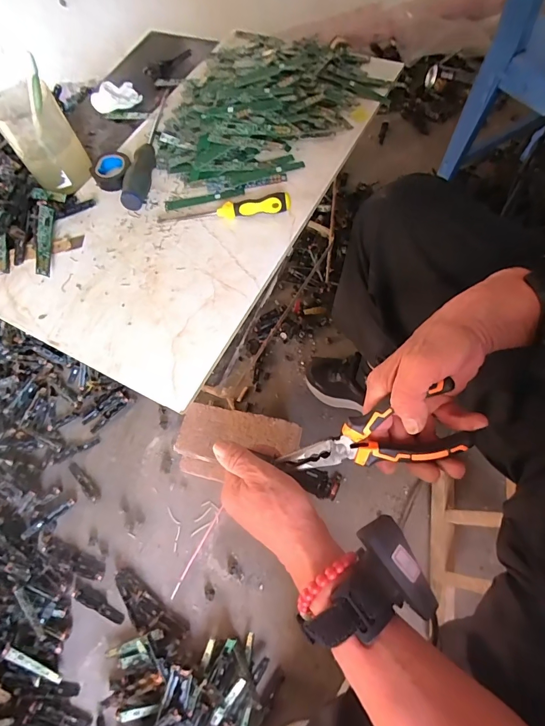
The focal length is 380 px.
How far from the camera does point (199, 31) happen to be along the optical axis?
1.005 m

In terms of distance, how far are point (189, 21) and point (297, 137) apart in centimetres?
82.2

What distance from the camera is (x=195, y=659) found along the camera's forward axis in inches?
24.75

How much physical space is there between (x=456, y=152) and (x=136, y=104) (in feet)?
1.849

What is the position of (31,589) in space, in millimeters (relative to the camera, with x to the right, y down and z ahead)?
(-421, 397, 672)

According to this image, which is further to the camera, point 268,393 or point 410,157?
point 410,157

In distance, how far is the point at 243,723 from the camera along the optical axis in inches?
22.96

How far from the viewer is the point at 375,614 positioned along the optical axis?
0.818 feet

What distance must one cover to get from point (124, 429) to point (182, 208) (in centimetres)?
51.3

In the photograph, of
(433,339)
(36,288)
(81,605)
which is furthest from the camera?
(81,605)

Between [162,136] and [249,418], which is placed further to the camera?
[249,418]

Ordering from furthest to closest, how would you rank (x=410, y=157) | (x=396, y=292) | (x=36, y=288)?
(x=410, y=157)
(x=36, y=288)
(x=396, y=292)

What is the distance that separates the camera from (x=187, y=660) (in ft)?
2.051

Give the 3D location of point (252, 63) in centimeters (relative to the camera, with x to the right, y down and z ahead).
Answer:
(-2.8, -41.2, 52.6)

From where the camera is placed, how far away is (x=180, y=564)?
0.704 m

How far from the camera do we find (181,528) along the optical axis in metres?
0.731

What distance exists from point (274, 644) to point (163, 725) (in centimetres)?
19.2

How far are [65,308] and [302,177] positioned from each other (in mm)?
322

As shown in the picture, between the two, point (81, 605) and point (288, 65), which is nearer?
point (288, 65)

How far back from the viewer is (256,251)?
1.450 feet

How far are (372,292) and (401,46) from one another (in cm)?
95.2

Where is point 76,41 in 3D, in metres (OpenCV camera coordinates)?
(-0.529, -0.867, 1.034)

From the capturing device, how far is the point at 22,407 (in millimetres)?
824
